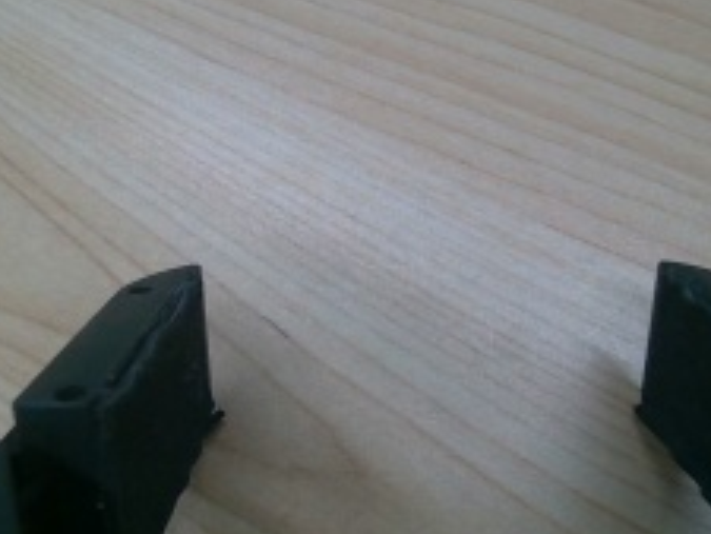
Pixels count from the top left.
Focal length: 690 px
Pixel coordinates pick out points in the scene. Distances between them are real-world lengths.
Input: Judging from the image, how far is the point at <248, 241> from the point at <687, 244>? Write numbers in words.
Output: eight centimetres
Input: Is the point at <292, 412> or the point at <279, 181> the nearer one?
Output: the point at <292, 412>
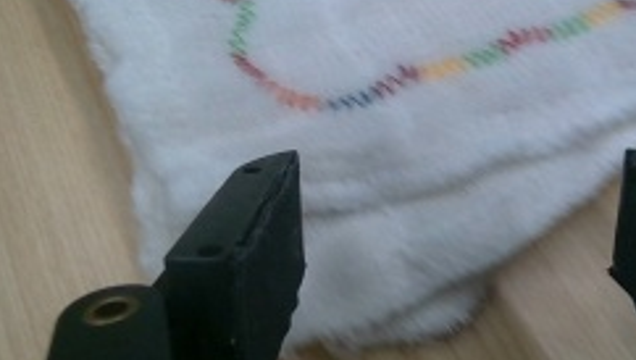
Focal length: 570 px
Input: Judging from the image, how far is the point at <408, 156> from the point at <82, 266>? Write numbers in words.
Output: eight centimetres
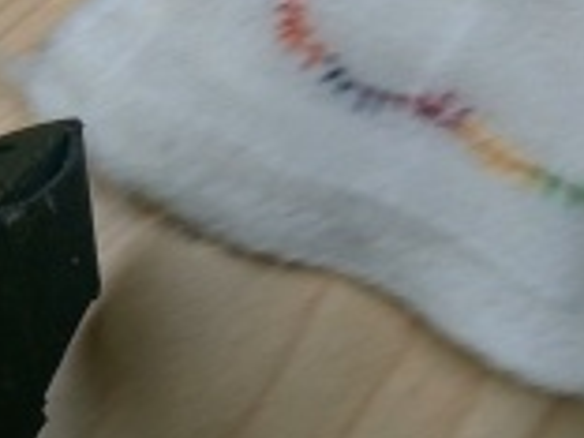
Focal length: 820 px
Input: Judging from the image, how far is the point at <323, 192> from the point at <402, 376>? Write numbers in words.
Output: three centimetres
